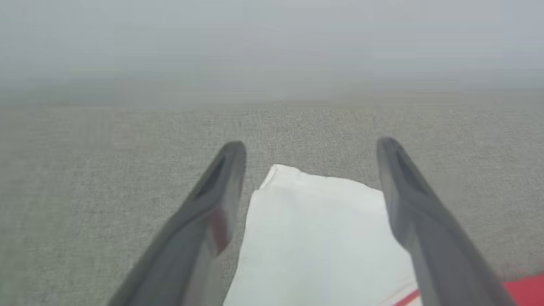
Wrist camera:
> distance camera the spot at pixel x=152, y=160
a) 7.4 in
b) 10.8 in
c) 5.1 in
b) 10.8 in
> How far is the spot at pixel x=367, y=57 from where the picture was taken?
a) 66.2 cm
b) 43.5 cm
b) 43.5 cm
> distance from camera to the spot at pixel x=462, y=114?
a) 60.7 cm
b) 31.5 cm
b) 31.5 cm
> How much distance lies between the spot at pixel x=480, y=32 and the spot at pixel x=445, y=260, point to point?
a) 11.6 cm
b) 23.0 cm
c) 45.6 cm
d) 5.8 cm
c) 45.6 cm
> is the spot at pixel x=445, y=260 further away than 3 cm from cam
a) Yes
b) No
a) Yes
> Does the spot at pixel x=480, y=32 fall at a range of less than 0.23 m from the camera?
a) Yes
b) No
b) No
